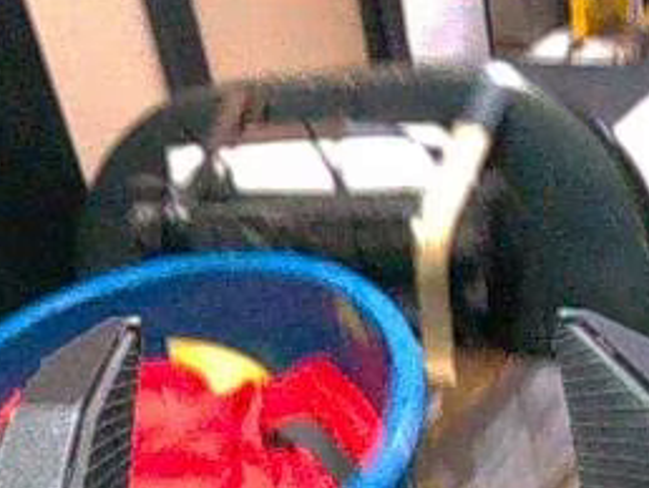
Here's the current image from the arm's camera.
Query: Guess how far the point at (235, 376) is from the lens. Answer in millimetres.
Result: 650
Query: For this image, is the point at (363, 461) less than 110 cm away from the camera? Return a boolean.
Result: True
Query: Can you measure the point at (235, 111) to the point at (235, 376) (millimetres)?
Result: 182
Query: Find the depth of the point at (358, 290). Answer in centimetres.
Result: 56.5
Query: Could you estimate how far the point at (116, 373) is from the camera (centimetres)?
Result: 9.9
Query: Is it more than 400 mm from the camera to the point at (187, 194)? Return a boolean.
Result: True
